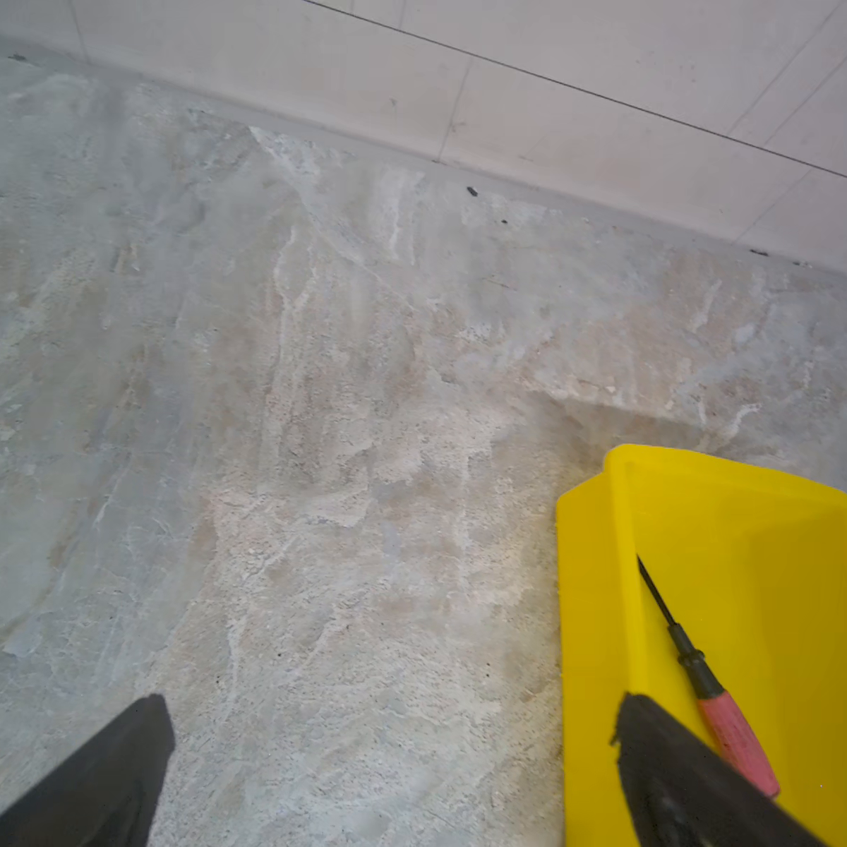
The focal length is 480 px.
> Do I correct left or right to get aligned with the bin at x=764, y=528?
right
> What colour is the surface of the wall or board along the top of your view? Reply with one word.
White
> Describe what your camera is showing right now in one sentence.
A container holding a screwdriver sits at the lower right on a mottled, stone-like surface, with a pale panel along the top and two dark gripper fingers at the bottom edge.
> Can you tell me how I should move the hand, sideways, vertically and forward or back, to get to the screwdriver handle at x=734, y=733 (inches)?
right by 8.3 / down by 7.6 / forward by 4.9
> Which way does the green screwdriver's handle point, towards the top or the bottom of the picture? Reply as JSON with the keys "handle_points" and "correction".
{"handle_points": "bottom", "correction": "The screwdriver's handle is red or pink, not green."}
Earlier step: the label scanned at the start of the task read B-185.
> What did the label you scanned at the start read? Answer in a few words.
It read B-185.
